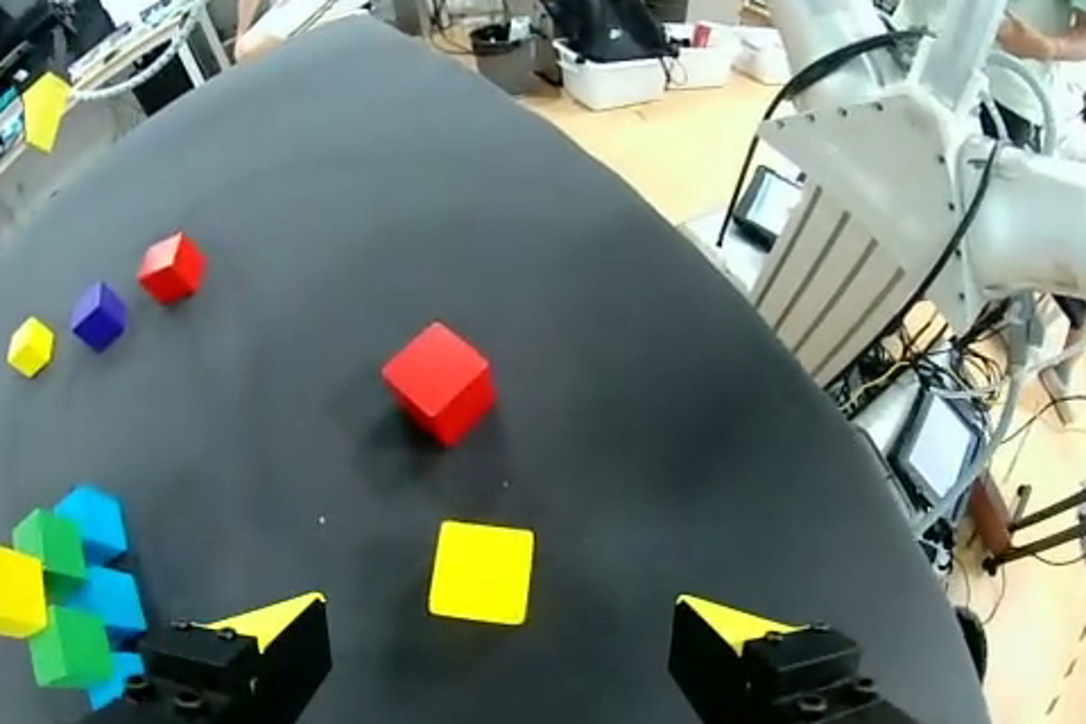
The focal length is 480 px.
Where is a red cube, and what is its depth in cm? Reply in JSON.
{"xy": [442, 383], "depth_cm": 17.1}
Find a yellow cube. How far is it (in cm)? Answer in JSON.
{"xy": [483, 559], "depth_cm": 14.6}
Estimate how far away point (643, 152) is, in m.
1.35
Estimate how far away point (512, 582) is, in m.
0.14
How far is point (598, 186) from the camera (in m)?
0.25
